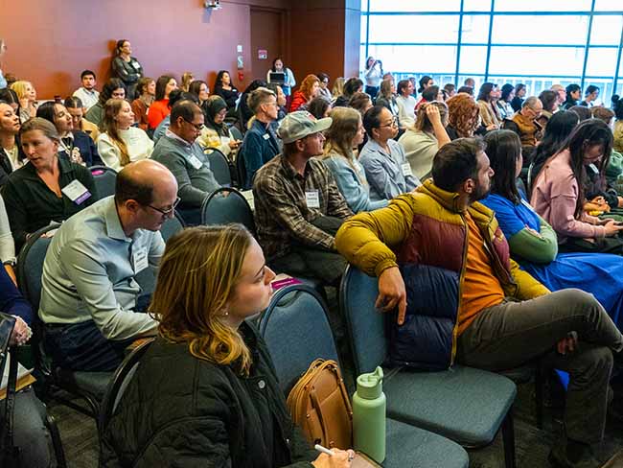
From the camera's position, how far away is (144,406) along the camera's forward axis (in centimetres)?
100

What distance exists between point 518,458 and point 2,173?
319 centimetres

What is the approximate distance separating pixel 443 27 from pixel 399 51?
1.16 metres

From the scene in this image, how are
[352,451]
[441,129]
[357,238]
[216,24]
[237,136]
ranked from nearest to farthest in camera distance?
[352,451], [357,238], [441,129], [237,136], [216,24]

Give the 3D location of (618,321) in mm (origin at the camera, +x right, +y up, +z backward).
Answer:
(1319, -377, -2322)

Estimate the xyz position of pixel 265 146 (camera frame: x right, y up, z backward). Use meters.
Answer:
(-0.36, 0.69, -4.23)

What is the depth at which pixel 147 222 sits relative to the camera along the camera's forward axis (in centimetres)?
190

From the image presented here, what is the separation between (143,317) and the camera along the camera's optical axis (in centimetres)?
185

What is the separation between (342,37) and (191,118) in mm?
9338

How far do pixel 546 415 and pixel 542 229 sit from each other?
2.70 feet

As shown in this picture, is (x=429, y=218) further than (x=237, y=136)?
No

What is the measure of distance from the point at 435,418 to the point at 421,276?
46 cm

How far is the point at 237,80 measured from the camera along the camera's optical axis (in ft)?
36.1

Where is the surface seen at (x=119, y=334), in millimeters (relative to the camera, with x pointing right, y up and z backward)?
(-642, -335, -1807)

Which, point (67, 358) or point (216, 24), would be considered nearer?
point (67, 358)

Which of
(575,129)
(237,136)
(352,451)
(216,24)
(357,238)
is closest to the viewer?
(352,451)

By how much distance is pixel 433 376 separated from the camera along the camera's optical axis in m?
1.84

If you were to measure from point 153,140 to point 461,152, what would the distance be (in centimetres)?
371

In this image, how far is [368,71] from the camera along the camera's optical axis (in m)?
11.2

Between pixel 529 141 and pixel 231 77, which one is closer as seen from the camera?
pixel 529 141

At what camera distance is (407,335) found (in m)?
1.83

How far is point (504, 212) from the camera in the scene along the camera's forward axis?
2.29 metres

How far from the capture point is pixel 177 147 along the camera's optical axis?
11.9 ft
